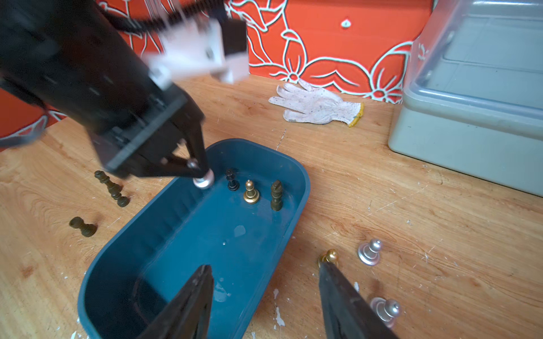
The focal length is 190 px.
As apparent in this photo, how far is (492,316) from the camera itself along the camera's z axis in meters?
0.20

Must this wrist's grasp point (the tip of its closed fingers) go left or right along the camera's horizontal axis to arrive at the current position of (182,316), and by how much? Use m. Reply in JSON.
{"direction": "left", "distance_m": 0.028}

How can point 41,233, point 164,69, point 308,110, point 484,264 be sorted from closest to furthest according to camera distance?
point 164,69
point 484,264
point 41,233
point 308,110

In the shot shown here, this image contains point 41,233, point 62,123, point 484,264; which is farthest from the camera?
point 62,123

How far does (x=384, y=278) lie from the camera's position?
0.735 feet

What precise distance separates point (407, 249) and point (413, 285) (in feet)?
0.13

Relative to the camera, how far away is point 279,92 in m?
0.50

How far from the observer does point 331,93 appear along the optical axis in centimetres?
47.4

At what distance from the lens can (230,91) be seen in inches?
21.43

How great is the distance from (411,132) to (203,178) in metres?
0.32

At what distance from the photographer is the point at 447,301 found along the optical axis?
20.7 centimetres

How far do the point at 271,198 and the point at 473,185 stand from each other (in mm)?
318

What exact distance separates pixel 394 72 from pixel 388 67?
0.02 meters

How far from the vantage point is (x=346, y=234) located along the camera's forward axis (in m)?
0.26

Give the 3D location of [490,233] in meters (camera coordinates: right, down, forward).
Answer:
(0.297, 0.084, 0.251)

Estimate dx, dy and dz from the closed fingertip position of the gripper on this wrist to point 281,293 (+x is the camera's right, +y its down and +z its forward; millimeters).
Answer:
(18, 89, 125)

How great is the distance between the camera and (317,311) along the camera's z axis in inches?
8.20

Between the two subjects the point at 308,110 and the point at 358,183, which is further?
the point at 308,110

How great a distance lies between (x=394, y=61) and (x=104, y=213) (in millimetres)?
640

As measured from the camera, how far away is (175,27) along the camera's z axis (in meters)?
0.14

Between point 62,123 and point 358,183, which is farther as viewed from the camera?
point 62,123

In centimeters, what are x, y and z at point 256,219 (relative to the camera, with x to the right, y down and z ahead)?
(-1.4, 7.4, 28.0)

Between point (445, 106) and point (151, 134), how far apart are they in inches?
13.29

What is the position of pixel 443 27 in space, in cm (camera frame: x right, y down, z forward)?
(21.7, -15.6, 23.1)

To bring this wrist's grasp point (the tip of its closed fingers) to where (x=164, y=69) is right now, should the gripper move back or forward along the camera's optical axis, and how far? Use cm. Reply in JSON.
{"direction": "forward", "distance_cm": 4.2}

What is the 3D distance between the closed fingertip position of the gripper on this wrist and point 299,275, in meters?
0.16

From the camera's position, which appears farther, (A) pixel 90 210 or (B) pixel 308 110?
(B) pixel 308 110
